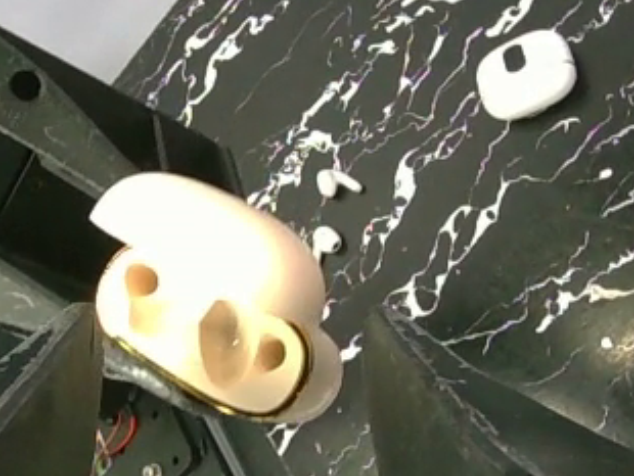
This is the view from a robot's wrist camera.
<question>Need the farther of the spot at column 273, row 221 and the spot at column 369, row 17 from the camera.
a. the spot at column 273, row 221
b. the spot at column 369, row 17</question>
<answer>b</answer>
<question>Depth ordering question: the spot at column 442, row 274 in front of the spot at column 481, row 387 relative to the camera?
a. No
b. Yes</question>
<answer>a</answer>
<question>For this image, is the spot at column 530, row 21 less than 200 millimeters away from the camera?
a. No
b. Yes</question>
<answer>a</answer>
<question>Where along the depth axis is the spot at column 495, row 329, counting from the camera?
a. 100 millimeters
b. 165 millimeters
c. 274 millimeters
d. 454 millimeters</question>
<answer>d</answer>
